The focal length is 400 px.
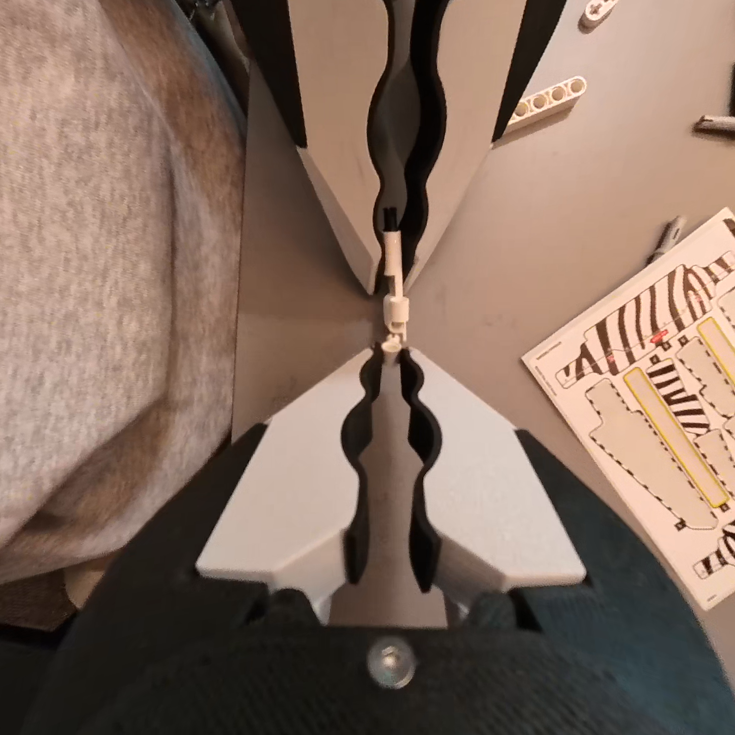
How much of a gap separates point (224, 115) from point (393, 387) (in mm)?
159

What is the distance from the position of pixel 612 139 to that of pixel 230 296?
0.188m

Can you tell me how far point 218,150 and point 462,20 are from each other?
13.6cm

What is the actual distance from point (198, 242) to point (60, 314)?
0.070m

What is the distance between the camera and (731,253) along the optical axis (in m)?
0.161

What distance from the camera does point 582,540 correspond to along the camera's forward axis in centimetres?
6.5

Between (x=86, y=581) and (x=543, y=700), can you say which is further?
(x=86, y=581)

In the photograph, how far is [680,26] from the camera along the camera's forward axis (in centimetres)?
16.4

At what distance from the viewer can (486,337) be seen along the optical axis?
0.573ft

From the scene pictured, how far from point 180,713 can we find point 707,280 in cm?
21.6

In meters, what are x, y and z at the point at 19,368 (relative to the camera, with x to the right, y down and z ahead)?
(-0.120, 0.001, 0.149)

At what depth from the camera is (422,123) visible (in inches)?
5.39

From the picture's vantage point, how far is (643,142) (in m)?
0.167

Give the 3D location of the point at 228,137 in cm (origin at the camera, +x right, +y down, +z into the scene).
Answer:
(-6.6, -11.2, 20.7)

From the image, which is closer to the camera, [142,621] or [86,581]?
[142,621]

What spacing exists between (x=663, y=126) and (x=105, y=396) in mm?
252

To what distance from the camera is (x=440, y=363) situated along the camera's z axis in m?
0.177

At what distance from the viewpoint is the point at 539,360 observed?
0.562 ft

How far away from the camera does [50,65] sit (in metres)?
0.139

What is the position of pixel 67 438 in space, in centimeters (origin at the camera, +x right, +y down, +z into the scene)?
(-11.0, 2.7, 15.5)
